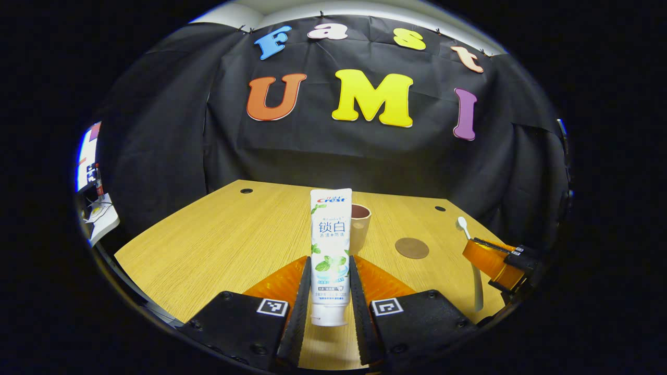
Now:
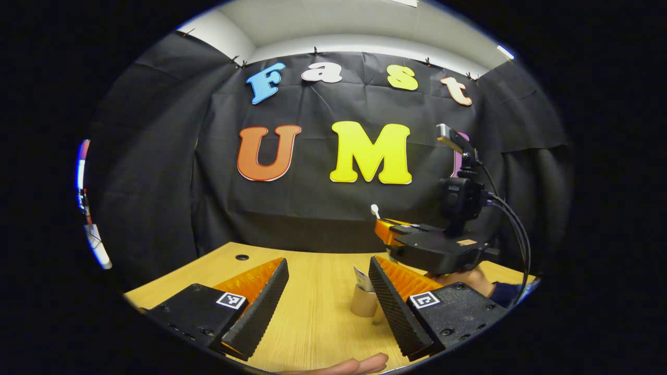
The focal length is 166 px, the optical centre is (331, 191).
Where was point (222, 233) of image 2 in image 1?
[231, 171]
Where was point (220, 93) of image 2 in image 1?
[229, 55]
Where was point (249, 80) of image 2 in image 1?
[257, 42]
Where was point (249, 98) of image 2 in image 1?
[258, 55]
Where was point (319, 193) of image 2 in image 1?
[322, 130]
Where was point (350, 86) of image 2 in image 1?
[355, 42]
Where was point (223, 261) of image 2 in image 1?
[228, 195]
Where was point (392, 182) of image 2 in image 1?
[392, 123]
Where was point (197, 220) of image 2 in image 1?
[210, 162]
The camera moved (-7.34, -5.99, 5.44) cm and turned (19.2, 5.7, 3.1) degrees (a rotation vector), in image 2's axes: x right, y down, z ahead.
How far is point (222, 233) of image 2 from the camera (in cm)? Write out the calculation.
In image 1: (231, 171)
Lens distortion: too large to triangulate
Depth ≈ 58.2 cm
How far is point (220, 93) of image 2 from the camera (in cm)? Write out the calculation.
In image 1: (229, 55)
Lens distortion: too large to triangulate
Depth ≈ 60.1 cm
